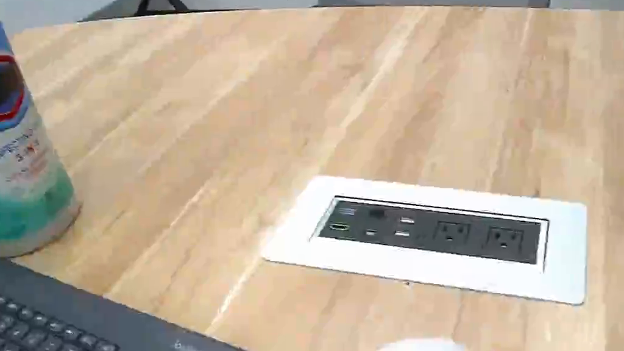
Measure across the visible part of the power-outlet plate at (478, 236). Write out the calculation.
Physical size ≈ 17.8 cm
Edge pixels: (328, 216), (540, 242)
Apparent size = √((540 − 328)² + (242 − 216)²) = 214 px
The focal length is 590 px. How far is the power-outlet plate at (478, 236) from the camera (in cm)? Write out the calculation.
Distance from the camera = focal length × physical size ÷ apparent size = 590 × 17.8 ÷ 214 = 49.1 cm
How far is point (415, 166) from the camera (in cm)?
56.3
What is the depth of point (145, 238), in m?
0.504
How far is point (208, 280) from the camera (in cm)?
45.7
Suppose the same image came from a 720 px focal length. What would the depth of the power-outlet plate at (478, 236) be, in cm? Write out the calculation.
Distance from the camera = focal length × physical size ÷ apparent size = 720 × 17.8 ÷ 214 = 59.9 cm
